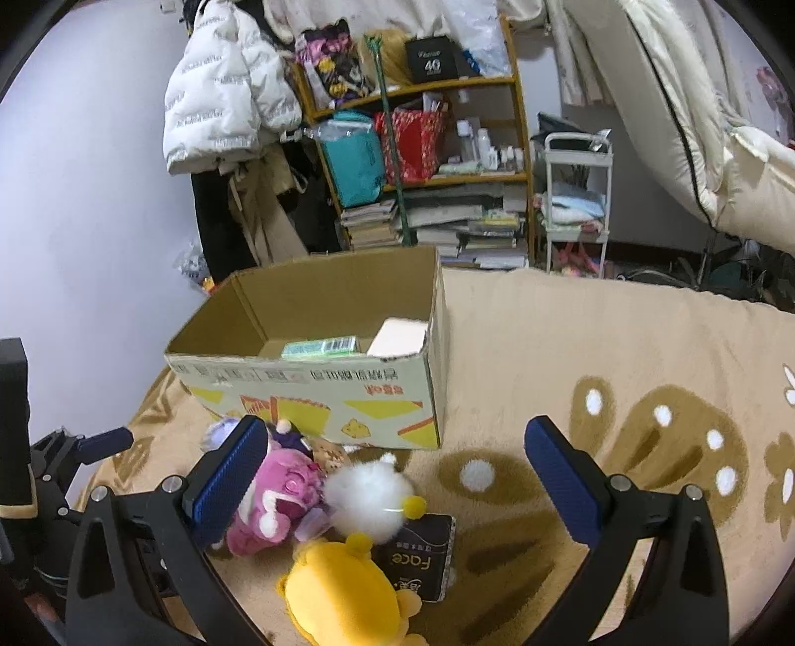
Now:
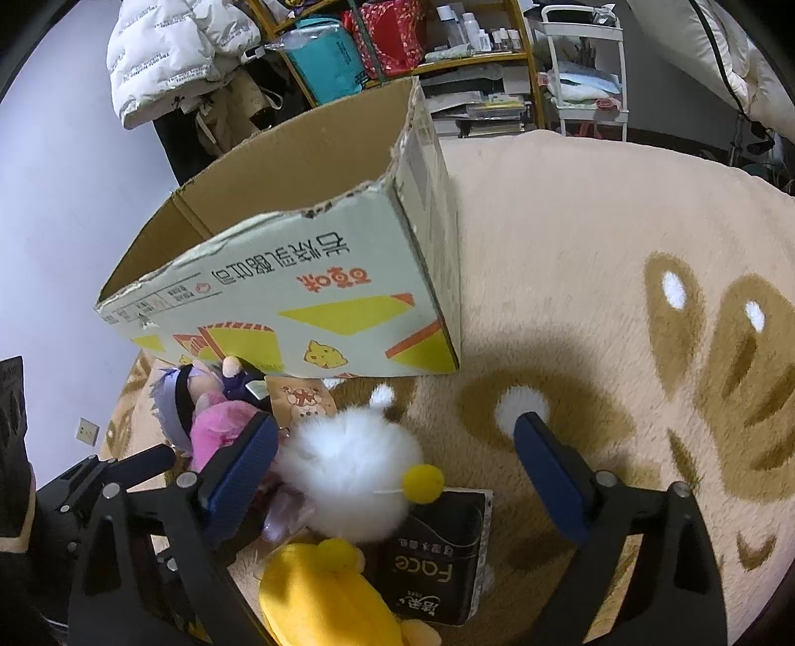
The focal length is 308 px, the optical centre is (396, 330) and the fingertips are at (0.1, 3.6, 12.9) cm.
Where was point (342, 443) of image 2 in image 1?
[368, 479]
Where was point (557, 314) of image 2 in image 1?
[507, 417]
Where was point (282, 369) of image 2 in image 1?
[321, 434]
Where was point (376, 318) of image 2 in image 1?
[399, 411]
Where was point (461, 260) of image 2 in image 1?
[449, 375]
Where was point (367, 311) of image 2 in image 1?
[395, 408]
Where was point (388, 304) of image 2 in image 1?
[408, 405]
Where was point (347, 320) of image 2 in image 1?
[381, 410]
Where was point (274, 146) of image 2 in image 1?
[326, 269]
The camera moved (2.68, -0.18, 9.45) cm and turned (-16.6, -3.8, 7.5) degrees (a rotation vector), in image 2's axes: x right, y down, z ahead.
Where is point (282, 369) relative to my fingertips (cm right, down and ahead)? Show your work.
Match in image 1: (321, 434)
Lens distortion: small
With the camera's turn undone = (321, 434) rotated by (16.6, 3.8, -7.5) degrees = (353, 347)
Parallax in x = 353 - 282 = 71 px
Pixels from centre = 353 - 396 = -43 px
Depth = (focal length * move right - pixels from centre * move ahead) / parallax = (308 * 2.68 - (-43) * 9.45) / 71 = (825.44 - (-406.35)) / 71 = 1231.79 / 71 = 17.3 cm
Right of the camera ≈ -6.8 cm
Down from the camera ≈ 2.4 cm
Offset = (right, down, depth) - fingertips = (-6.8, 2.4, 17.3) - (0.1, 3.6, 12.9) = (-6.9, -1.2, 4.4) cm
Between the fingers? no
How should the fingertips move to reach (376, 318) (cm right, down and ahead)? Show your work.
Match in image 1: (399, 411)
Lens distortion: small
With the camera's turn undone = (399, 411) rotated by (16.6, 3.8, -7.5) degrees = (424, 318)
Parallax in x = 424 - 376 = 48 px
Pixels from centre = 424 - 396 = 28 px
Depth = (focal length * move right - pixels from centre * move ahead) / parallax = (308 * 2.68 - 28 * 9.45) / 48 = (825.44 - 264.6) / 48 = 560.84 / 48 = 11.7 cm
Right of the camera = (x - centre x) * depth / focal length = (376 - 396) * 11.7 / 308 = -0.8 cm
Down from the camera = (y - centre y) * depth / focal length = (318 - 330) * 11.7 / 308 = -0.5 cm
Offset = (right, down, depth) - fingertips = (-0.8, -0.5, 11.7) - (0.1, 3.6, 12.9) = (-0.9, -4.1, -1.2) cm
Between the fingers? no
